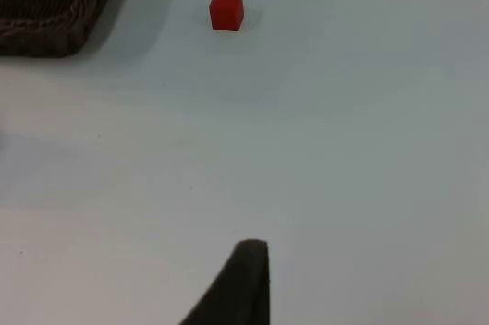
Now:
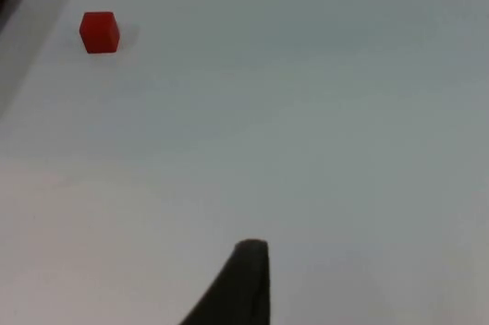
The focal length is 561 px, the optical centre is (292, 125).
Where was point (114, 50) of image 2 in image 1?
[236, 29]
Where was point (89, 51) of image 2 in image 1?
[214, 27]
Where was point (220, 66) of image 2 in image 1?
[334, 59]
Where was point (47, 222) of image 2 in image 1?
[155, 178]
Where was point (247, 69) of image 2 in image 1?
[360, 67]
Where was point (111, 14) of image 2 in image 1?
out of view
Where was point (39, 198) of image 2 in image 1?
[151, 154]
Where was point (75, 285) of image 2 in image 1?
[171, 240]
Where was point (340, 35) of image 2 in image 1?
[460, 47]
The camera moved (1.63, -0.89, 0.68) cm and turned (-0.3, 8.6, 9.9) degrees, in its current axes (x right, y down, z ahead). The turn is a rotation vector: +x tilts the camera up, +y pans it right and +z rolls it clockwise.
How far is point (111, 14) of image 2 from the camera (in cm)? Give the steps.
In image 1: out of view, so can't triangulate
Estimated depth ≈ 56.2 cm
